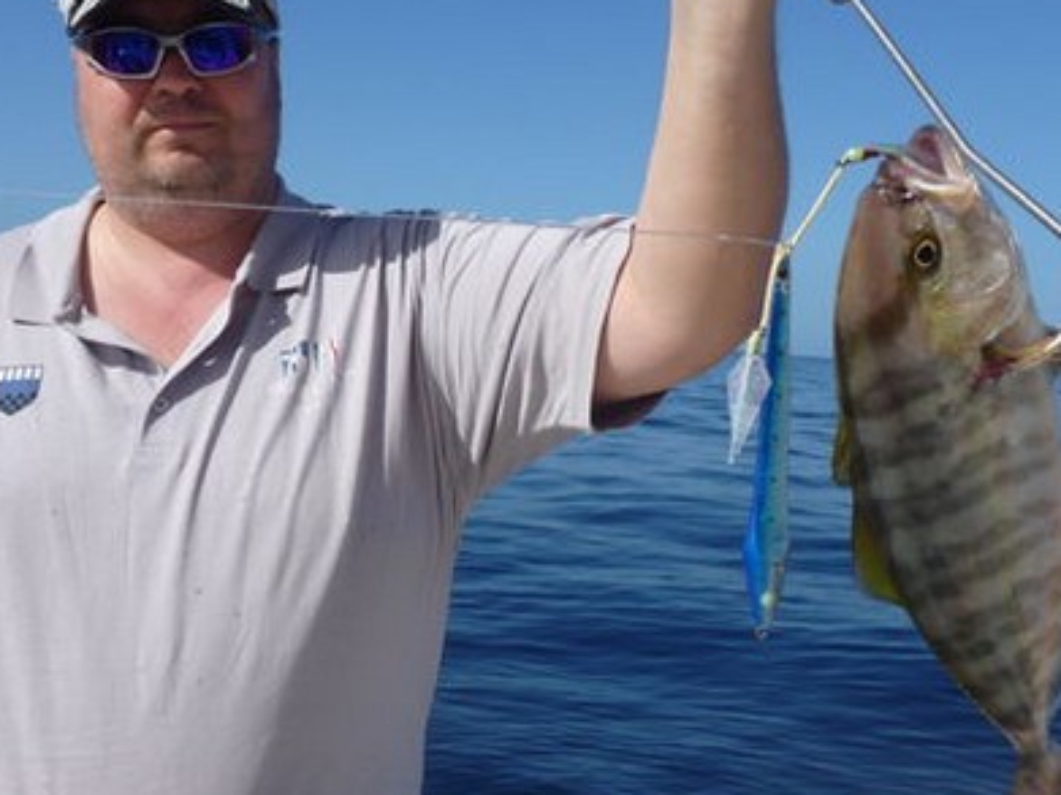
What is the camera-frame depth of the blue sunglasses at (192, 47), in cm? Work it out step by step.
Edges: (76, 45), (275, 35)
Real span across the view ≈ 16.0 cm
Apparent span = sqrt((275 - 76)^2 + (45 - 35)^2) = 199 px
Focal length ≈ 1380 px
Depth = focal length * real span / apparent span = 1380 * 16.0 / 199 = 111.0 cm
